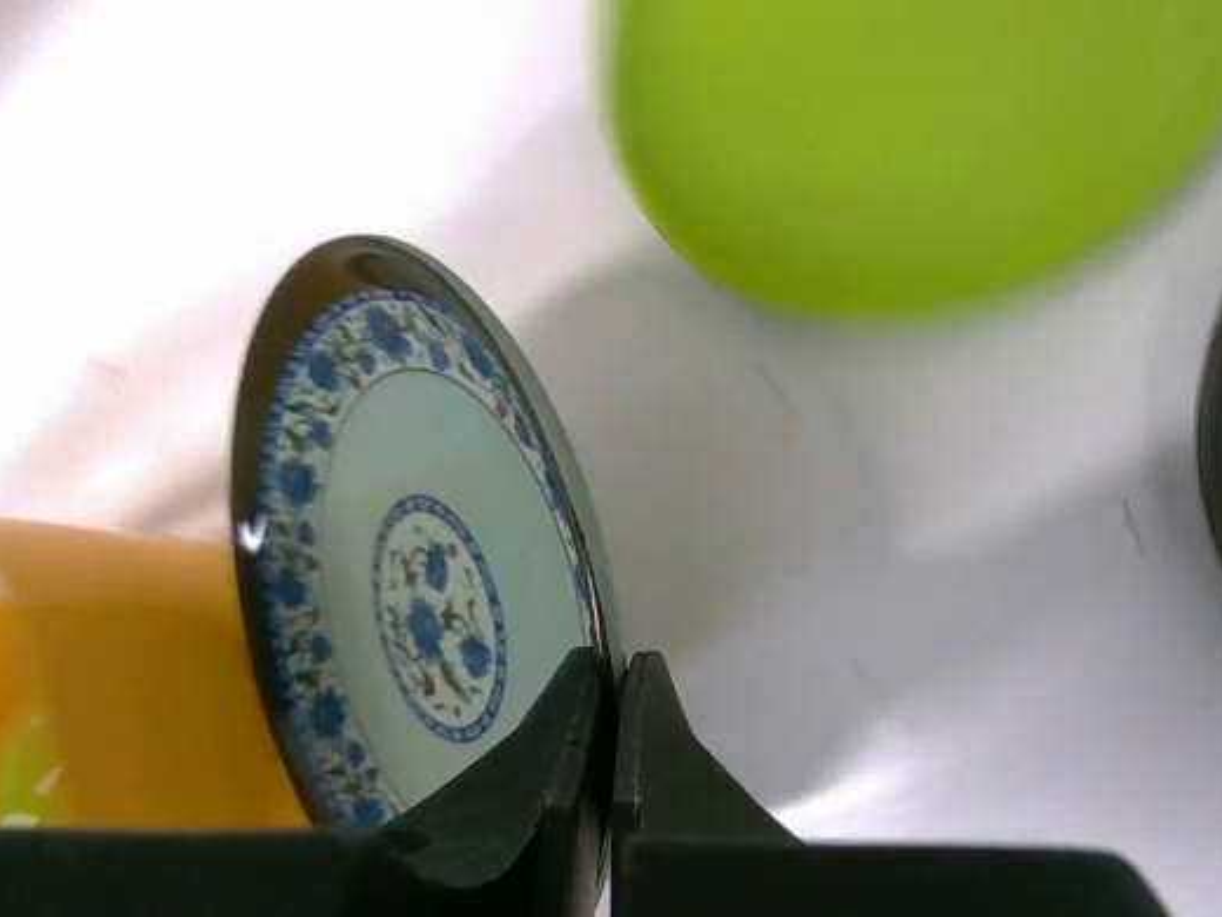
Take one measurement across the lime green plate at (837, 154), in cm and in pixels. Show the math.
Physical span ≈ 13.8 cm
Edges: (623, 156), (1199, 156)
Span in the image = 1199 - 623 = 576 px
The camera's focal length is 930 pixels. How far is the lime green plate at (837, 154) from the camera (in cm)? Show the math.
Depth = focal length * physical span / span in the image = 930 * 13.8 / 576 = 22.3 cm
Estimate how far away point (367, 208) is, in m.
0.305
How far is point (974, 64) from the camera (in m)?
0.219
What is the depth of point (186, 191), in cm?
34.3
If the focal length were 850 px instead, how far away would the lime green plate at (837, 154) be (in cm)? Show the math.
Depth = focal length * physical span / span in the image = 850 * 13.8 / 576 = 20.4 cm
